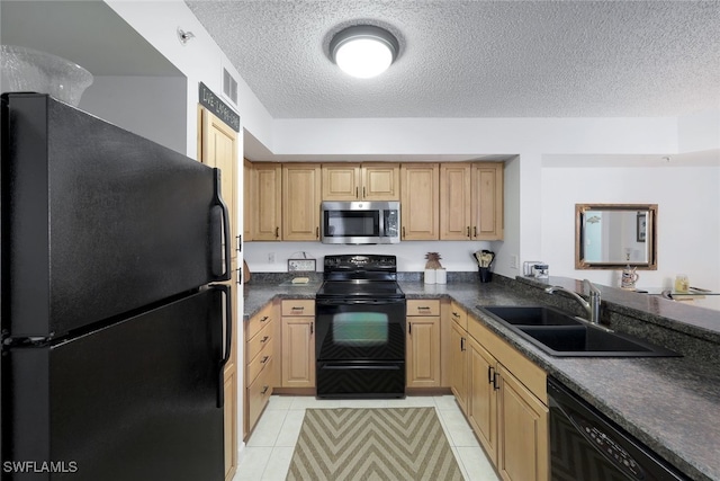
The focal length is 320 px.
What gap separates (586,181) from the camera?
3418 millimetres

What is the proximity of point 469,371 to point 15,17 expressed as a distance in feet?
9.24

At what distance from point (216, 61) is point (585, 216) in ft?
12.1

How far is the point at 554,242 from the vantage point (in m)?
3.42

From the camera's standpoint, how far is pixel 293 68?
199 centimetres

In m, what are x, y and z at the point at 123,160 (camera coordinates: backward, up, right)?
(-0.62, 0.16, -0.46)

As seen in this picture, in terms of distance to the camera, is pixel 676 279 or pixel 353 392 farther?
pixel 676 279

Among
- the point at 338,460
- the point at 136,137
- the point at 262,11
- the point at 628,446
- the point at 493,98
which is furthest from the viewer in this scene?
the point at 493,98

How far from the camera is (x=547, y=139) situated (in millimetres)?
2867

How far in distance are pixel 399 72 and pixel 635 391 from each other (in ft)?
6.49

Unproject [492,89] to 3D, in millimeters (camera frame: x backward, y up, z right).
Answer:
(-2307, 1095, 960)

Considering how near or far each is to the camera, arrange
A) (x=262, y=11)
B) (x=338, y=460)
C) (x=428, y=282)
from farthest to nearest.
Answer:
1. (x=428, y=282)
2. (x=338, y=460)
3. (x=262, y=11)

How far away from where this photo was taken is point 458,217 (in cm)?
313

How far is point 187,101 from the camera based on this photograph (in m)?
1.42

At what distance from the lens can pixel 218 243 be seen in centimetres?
106

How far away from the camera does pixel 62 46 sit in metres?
1.18

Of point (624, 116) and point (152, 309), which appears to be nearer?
point (152, 309)

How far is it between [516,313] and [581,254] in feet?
5.70

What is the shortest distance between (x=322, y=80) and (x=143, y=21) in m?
1.19

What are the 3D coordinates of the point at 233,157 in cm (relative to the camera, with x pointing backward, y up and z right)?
(-191, 50, -76)

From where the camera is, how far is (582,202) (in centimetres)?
342

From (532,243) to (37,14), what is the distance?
3251 mm

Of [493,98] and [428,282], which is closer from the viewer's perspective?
[493,98]
